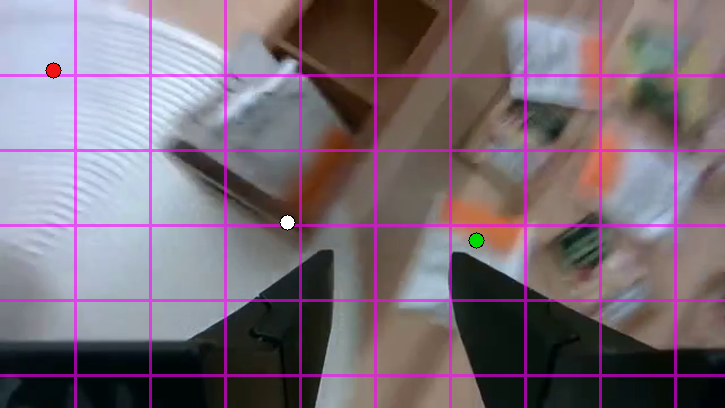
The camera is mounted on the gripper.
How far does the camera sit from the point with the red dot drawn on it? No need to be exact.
216 mm

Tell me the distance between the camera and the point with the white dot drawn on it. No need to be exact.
173 mm

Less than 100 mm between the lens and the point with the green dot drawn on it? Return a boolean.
false

